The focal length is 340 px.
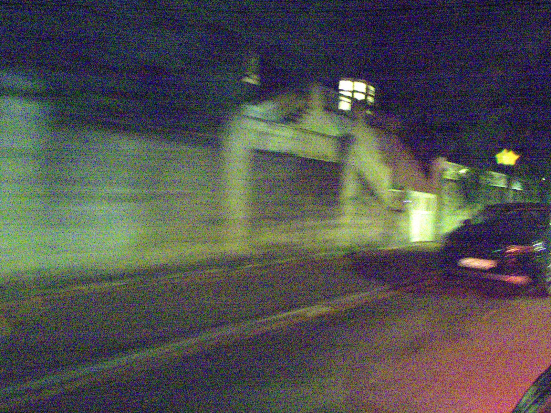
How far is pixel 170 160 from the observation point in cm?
600

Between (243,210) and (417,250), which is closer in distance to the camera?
(243,210)

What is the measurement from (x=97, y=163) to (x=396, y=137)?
11766 millimetres

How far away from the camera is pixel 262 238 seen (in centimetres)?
726

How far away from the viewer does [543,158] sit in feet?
56.2

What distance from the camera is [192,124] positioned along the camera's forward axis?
612 centimetres

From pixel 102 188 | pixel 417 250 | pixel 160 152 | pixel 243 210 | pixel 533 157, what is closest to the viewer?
pixel 102 188

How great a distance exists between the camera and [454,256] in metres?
6.36

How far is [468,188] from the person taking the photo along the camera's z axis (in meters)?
13.9

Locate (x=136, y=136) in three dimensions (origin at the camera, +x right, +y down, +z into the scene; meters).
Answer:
(-2.27, -1.10, 5.61)

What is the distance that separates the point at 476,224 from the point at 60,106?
7456mm

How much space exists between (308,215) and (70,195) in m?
4.93

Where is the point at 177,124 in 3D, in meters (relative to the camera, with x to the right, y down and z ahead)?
(-1.73, -1.39, 6.05)

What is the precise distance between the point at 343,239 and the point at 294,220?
1.87m

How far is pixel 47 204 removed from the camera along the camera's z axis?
4.83m

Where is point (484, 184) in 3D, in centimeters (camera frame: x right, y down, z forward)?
(903, -90, 1464)

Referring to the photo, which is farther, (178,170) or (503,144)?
(503,144)

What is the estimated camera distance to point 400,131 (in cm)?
1436

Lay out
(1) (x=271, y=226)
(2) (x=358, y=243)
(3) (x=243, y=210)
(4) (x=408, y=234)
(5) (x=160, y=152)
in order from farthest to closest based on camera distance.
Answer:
(4) (x=408, y=234) → (2) (x=358, y=243) → (1) (x=271, y=226) → (3) (x=243, y=210) → (5) (x=160, y=152)

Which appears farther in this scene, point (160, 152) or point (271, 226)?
point (271, 226)

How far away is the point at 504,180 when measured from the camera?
56.1 feet

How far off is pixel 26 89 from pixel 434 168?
12379mm

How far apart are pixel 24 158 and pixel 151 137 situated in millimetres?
1793
